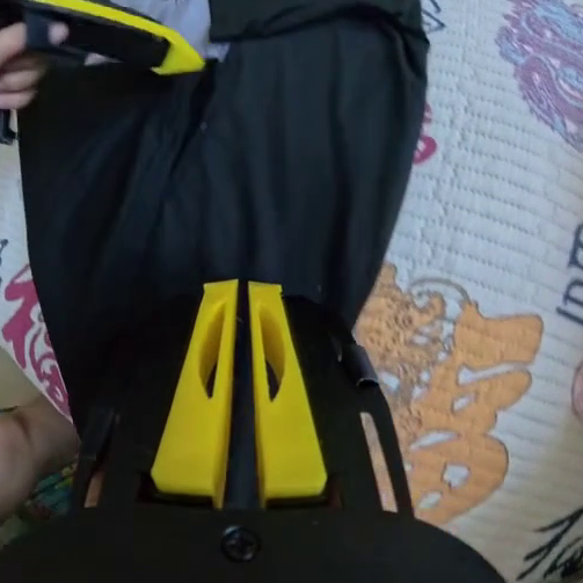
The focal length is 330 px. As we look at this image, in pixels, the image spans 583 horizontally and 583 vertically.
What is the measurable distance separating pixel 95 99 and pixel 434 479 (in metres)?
0.390

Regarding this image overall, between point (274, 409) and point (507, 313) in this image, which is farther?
point (507, 313)

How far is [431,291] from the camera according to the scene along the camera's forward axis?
0.573 feet

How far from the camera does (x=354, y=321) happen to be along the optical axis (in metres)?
0.182

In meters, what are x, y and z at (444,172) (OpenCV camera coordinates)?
(0.090, -0.068, 0.173)

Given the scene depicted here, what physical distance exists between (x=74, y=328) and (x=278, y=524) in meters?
0.249

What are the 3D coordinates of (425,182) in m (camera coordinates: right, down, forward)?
(0.078, -0.062, 0.175)

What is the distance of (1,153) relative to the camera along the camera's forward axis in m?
0.280

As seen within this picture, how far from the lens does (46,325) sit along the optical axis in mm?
232

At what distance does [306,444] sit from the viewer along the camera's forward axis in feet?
0.218

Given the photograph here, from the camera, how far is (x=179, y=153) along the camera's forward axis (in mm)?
208

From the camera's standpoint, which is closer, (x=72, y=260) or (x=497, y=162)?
(x=497, y=162)

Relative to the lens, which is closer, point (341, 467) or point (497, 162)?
point (341, 467)

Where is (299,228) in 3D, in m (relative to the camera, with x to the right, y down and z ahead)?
(0.005, -0.037, 0.191)

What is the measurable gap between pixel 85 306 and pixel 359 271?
0.204 metres

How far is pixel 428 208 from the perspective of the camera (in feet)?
0.574

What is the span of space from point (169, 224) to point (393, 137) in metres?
0.153

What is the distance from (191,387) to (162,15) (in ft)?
1.021

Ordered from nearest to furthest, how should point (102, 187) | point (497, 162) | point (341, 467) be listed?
point (341, 467), point (497, 162), point (102, 187)

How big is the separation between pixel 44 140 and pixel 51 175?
0.049 meters

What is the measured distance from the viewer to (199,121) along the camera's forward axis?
0.674 feet

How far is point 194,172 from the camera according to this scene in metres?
0.205

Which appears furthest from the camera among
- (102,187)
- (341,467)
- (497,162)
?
(102,187)
